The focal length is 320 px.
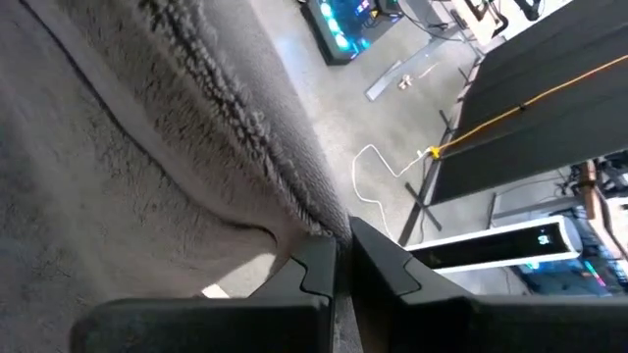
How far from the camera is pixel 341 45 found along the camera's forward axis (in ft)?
8.630

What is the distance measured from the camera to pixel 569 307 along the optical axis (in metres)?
0.035

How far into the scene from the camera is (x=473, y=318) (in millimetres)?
36

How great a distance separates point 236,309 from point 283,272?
3.2cm

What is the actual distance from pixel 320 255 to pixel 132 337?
1.74 inches

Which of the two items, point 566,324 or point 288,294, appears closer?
point 566,324

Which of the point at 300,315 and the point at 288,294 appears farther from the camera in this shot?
the point at 288,294

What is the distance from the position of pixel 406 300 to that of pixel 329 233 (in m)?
0.034

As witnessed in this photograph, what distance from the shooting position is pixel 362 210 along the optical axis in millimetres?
2223

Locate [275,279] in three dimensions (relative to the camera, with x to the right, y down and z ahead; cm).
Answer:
(-0.8, 2.0, 6.3)

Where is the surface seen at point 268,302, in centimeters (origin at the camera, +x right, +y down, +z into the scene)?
(-0.5, 1.4, 3.5)

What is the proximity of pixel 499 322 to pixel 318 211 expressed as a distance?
60 millimetres

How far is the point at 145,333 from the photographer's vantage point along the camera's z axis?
0.035 meters

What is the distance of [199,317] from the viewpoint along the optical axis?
3.4 cm

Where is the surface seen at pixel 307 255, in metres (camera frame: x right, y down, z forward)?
(-0.001, 0.018, 0.074)

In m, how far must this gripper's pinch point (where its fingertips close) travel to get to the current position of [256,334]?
0.076

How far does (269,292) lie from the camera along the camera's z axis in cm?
5.8

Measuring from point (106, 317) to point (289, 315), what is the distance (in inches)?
0.79

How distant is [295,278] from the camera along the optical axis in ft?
0.207

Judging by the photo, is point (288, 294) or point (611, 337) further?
point (288, 294)

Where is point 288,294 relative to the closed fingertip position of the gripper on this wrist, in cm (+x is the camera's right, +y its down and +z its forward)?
(-1.5, 0.3, -5.2)

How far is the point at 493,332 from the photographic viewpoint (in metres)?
0.035
